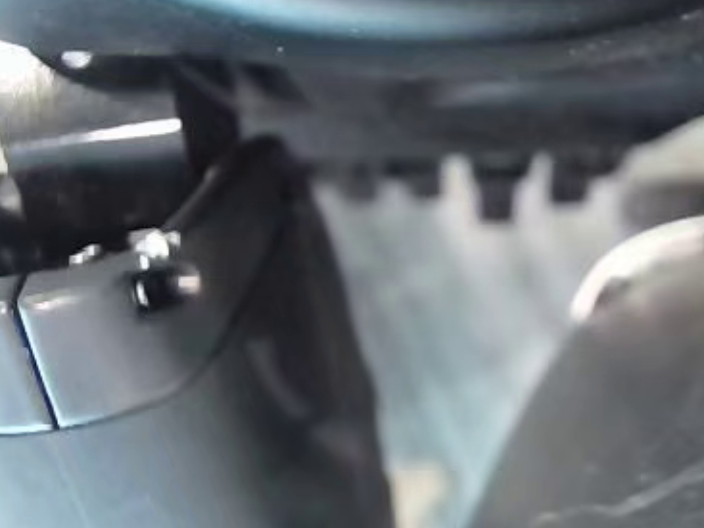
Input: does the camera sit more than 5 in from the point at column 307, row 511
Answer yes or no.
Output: No.
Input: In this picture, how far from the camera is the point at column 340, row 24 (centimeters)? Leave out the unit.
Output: 4.0
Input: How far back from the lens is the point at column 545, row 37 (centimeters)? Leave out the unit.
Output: 4.0
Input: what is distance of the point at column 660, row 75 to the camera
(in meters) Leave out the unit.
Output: 0.048
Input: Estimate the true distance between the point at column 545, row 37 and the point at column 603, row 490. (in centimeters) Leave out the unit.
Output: 6.2
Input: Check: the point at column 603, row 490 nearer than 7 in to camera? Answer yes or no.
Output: Yes.
